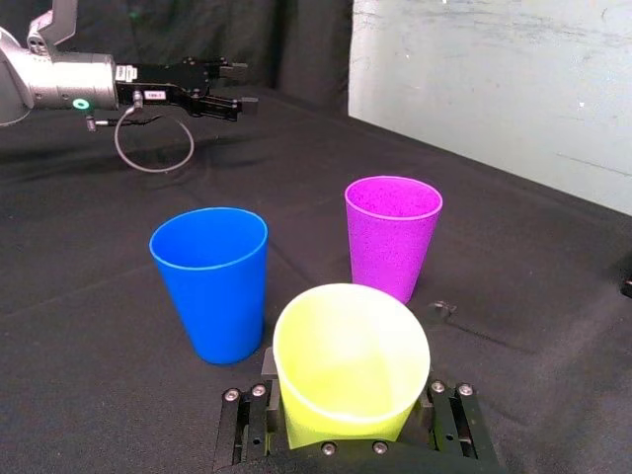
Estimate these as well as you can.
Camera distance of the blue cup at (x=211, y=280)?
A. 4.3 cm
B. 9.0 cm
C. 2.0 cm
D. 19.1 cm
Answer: D.
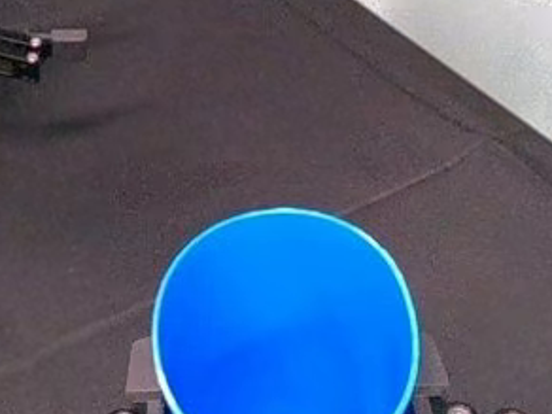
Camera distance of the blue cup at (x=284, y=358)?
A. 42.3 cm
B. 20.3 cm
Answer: B.
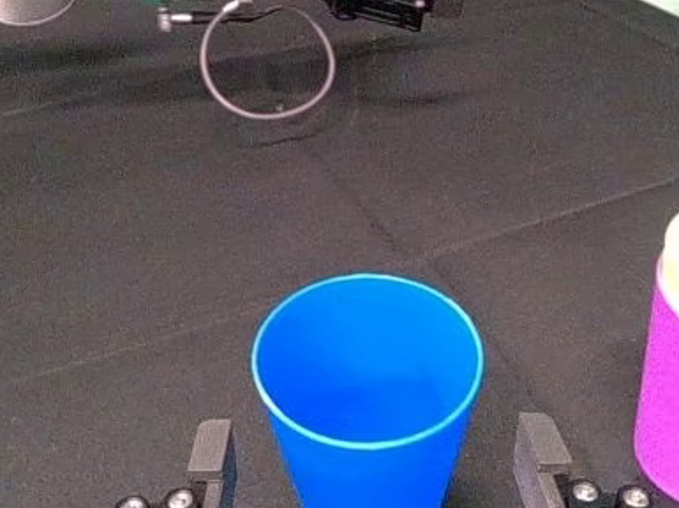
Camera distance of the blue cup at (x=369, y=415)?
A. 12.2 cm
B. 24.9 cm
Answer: B.
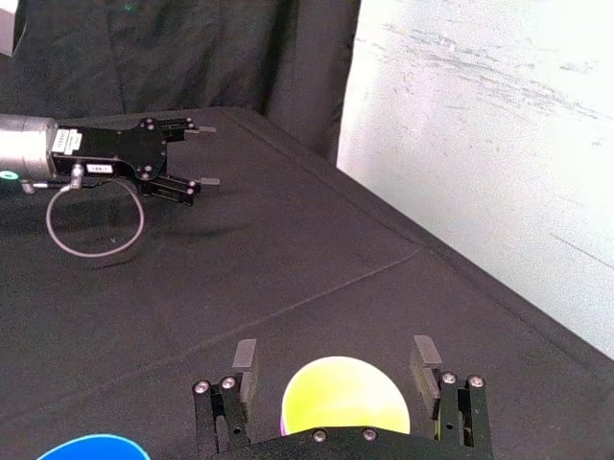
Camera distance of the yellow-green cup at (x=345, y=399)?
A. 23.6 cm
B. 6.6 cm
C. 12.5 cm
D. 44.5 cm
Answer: A.
